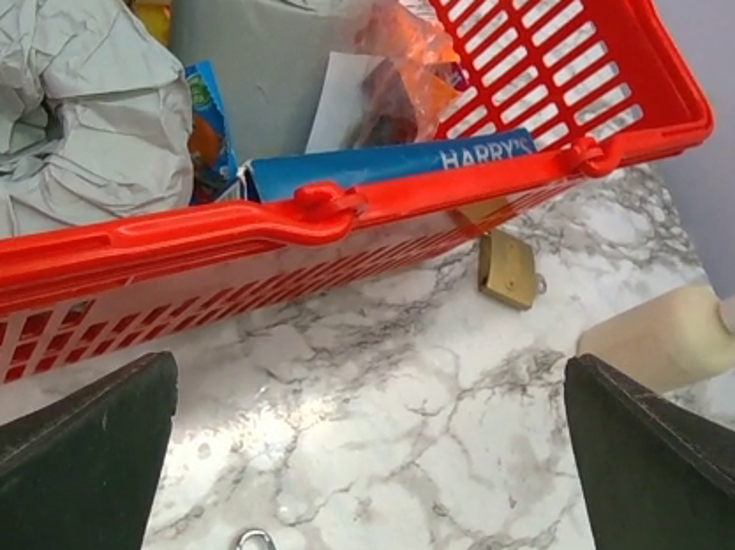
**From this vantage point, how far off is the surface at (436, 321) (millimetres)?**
551 millimetres.

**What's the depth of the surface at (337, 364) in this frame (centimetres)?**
48.8 centimetres.

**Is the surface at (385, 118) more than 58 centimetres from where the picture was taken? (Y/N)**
N.

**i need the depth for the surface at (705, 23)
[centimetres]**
82.2 centimetres.

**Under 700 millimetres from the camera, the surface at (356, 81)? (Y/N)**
Y.

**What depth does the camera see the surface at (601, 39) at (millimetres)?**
436 millimetres.

